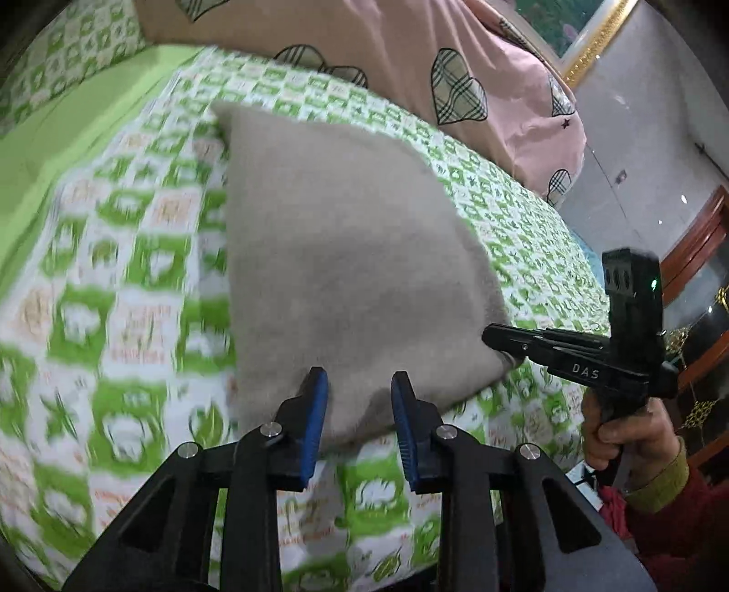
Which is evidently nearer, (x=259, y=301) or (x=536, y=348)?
(x=259, y=301)

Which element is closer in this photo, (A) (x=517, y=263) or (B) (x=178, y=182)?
(B) (x=178, y=182)

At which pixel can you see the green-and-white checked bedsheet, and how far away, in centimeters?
(137,282), 12.0 centimeters

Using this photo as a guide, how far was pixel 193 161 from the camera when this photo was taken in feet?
0.628

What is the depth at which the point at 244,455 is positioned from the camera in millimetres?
66

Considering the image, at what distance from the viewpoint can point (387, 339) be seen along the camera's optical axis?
0.476 ft

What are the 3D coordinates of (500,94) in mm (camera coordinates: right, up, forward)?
(371, 552, 508)

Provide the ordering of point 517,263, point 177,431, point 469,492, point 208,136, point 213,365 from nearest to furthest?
point 469,492, point 177,431, point 213,365, point 208,136, point 517,263

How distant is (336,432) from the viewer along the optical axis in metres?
0.118

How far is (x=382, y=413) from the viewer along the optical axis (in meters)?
0.128

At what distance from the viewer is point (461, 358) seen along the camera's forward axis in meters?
0.177

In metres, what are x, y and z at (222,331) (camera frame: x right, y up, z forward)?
(-0.071, -0.014, 0.133)

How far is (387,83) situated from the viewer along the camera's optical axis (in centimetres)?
45.4

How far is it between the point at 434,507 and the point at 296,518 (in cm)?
8.3

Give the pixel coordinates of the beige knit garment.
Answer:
(346, 255)

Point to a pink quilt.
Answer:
(410, 58)

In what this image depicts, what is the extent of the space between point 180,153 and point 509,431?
37.8 centimetres

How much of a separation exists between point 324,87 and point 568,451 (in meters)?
0.651

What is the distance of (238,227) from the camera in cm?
12.5

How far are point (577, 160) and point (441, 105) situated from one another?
622mm
